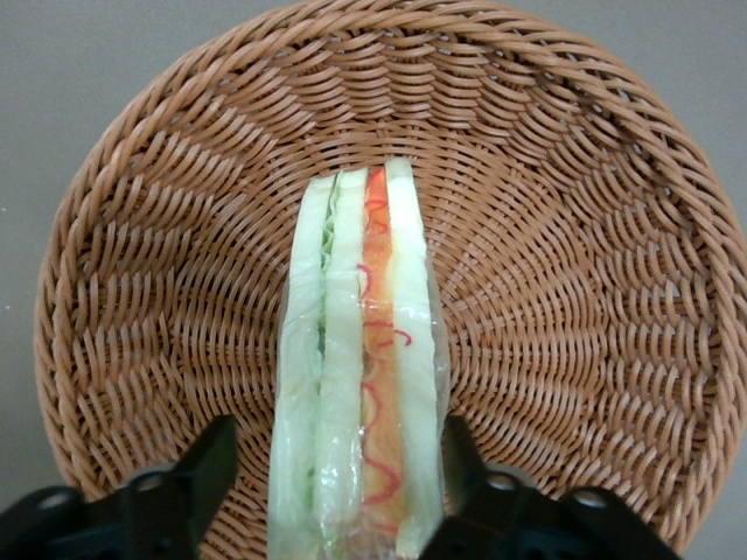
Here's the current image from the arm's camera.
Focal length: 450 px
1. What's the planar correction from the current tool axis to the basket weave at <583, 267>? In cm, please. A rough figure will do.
11 cm to the right / 5 cm up
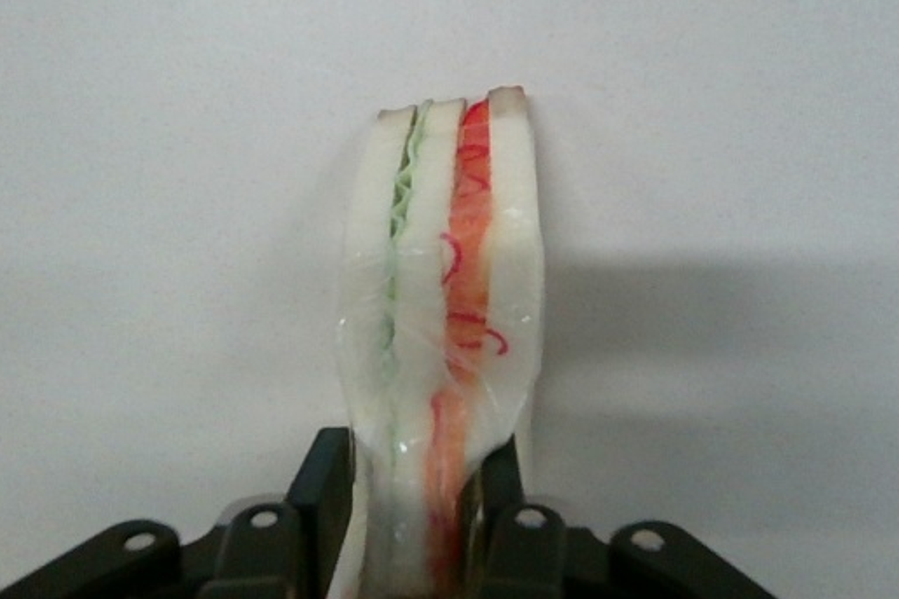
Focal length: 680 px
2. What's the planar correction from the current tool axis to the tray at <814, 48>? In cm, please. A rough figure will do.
12 cm to the right / 10 cm up
